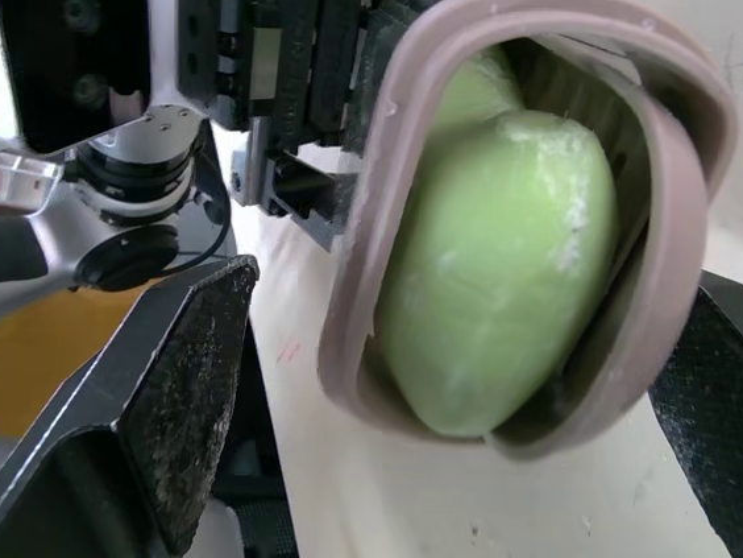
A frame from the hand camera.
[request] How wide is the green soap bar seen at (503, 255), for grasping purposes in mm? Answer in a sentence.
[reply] To grasp the green soap bar seen at (503, 255), the gripper must open about 26 millimeters.
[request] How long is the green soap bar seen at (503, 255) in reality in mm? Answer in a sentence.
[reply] At its longest, the green soap bar seen at (503, 255) measures roughly 43 millimeters.
